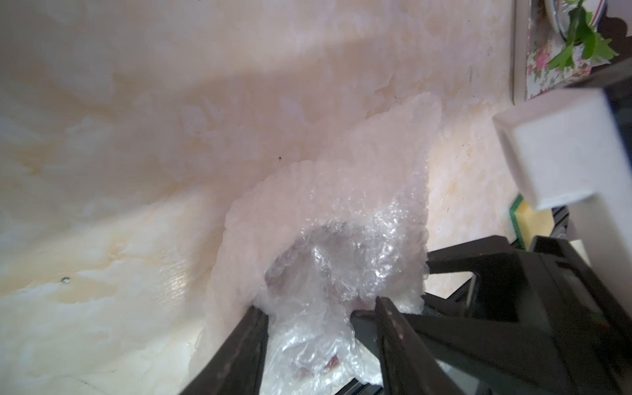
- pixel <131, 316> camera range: 14 cm
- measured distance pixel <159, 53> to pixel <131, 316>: 15 cm
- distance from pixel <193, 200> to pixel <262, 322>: 9 cm
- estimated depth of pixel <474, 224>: 32 cm
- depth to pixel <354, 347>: 12 cm
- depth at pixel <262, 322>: 9 cm
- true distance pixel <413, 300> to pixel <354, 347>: 4 cm
